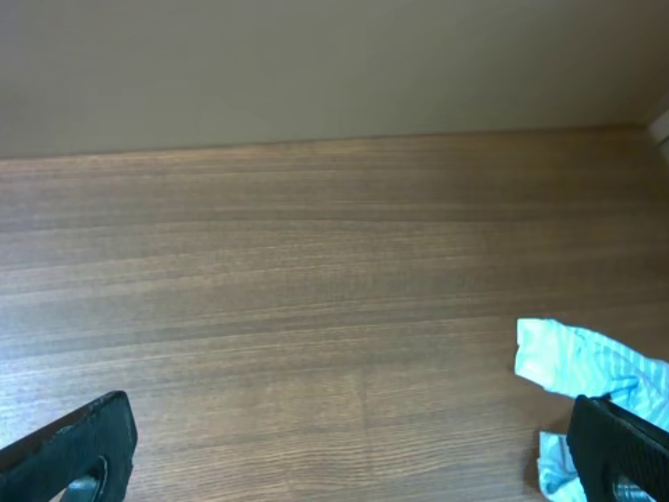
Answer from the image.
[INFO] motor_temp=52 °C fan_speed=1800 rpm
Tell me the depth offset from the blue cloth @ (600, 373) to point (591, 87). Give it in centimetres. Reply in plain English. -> The camera's distance to point (591, 87) is greater than its distance to the blue cloth @ (600, 373) by 8.8 cm.
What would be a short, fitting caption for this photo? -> Gripper above a wood-grain surface
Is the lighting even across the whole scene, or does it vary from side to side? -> It varies, darker toward the right
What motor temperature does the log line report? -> 52 °C
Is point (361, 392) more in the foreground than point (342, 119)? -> yes
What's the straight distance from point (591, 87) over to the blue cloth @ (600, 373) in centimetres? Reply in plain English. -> From point (591, 87) to the blue cloth @ (600, 373) it is 34.5 cm.
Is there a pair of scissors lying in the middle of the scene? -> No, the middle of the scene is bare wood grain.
